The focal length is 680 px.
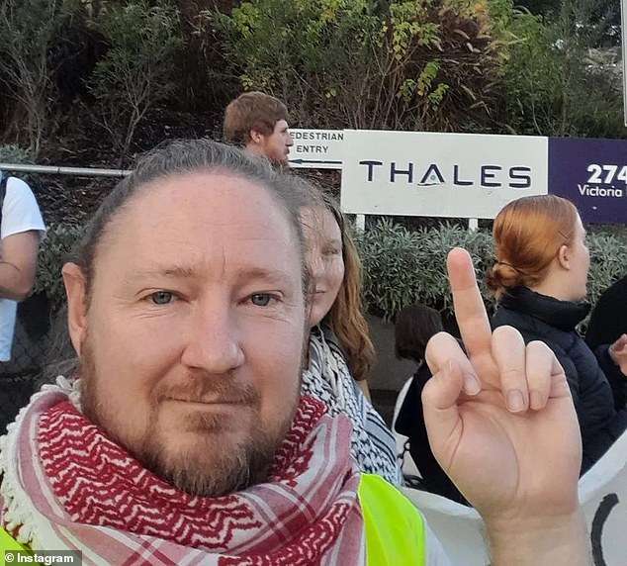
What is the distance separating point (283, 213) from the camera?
3.20 ft

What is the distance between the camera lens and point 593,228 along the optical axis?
12.6 ft

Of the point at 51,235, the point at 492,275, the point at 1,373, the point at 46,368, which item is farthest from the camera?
the point at 51,235

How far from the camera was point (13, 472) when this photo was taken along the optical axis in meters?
0.83

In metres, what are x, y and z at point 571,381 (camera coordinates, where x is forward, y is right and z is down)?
(1.77, 0.67, 0.26)

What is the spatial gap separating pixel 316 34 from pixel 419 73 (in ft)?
2.30

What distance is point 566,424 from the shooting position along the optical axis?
0.96 m

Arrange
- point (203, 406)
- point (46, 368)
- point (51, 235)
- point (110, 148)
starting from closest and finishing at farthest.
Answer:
1. point (203, 406)
2. point (46, 368)
3. point (51, 235)
4. point (110, 148)

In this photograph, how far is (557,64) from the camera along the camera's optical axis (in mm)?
4520

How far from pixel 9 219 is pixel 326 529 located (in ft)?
5.06

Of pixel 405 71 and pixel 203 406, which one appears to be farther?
pixel 405 71

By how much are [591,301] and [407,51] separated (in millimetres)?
1917

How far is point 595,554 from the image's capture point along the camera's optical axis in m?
1.79

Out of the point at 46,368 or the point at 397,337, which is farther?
the point at 397,337

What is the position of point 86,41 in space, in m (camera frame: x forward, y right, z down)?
(4.26, -1.43, -1.52)

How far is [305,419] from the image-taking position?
3.34ft

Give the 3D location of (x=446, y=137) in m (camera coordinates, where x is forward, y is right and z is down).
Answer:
(3.88, 0.76, -0.83)

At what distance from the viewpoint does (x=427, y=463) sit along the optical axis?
1981 mm

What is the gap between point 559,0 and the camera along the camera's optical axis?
4.53 metres

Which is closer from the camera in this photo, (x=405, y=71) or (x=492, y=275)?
(x=492, y=275)

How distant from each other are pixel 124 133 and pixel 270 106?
2.14 metres

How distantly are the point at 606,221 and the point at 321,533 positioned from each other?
133 inches

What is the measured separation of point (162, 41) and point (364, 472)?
12.0ft
